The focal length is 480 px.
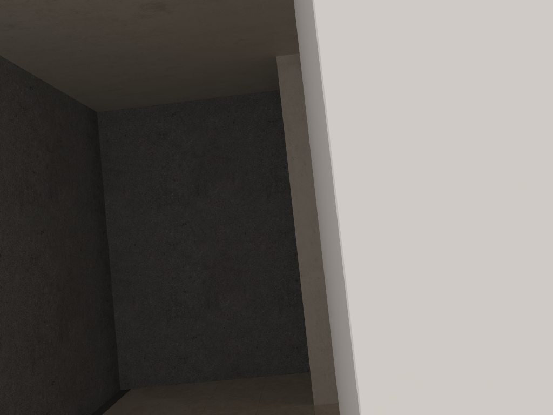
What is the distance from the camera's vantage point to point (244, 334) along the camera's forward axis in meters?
4.19

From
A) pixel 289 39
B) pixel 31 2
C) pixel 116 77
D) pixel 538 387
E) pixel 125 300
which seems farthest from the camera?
pixel 125 300

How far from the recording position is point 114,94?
13.0 feet

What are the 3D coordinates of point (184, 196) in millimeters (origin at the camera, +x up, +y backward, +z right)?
(99, -4291, -825)

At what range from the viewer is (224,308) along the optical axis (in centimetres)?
421

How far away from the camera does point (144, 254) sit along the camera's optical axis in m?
4.28

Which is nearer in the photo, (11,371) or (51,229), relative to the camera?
(11,371)

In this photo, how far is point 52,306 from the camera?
3277 millimetres

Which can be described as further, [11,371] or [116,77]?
[116,77]

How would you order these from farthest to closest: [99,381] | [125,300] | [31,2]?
[125,300]
[99,381]
[31,2]

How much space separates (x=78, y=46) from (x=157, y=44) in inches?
18.9

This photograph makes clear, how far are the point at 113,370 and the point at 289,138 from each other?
2.52 m

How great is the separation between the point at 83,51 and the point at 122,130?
53.1 inches

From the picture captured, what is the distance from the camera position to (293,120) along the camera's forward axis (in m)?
3.46

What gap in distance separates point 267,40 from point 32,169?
5.89 ft

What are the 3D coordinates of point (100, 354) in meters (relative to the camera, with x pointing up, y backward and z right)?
(-1.20, -3.92, -1.44)

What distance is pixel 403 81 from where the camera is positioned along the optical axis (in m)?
0.44

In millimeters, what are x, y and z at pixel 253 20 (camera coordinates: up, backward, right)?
(1124, -2886, -138)

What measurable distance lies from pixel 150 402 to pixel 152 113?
8.09ft

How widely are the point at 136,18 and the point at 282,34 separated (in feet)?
3.06

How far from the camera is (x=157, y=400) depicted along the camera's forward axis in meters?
3.81

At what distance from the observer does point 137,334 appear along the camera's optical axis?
4.25 meters
